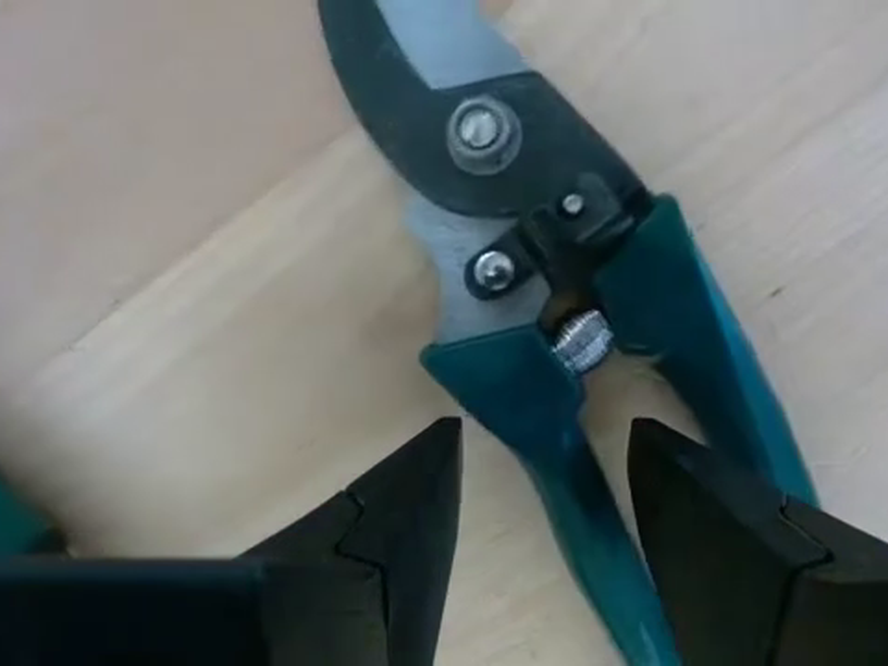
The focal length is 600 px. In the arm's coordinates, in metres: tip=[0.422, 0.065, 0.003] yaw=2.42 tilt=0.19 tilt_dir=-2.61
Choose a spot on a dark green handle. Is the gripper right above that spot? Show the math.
Dark green handle: pixel (674, 322)
Going straight down, the gripper lands at: (543, 443)
Offset right in the picture ≈ 0.020 m
Offset up in the picture ≈ 0.023 m
Picture right, in the arm's axes = (cos(yaw), sin(yaw)) = (cos(2.42), sin(2.42)) = (-0.751, 0.661)
Picture up, in the arm's axes = (-sin(yaw), cos(yaw)) = (-0.661, -0.751)
Move = offset right × picture right + offset up × picture up = 0.020 × (-0.751, 0.661) + 0.023 × (-0.661, -0.751) = (-0.030, -0.004) m
Target = tip + move = (0.422, 0.065) + (-0.030, -0.004) = (0.392, 0.061) m
Distance to move = √((-0.030)² + (-0.004)²) = 0.030 m
Lined up (within 0.02 m)? 0.030 ≥ 0.02, so no
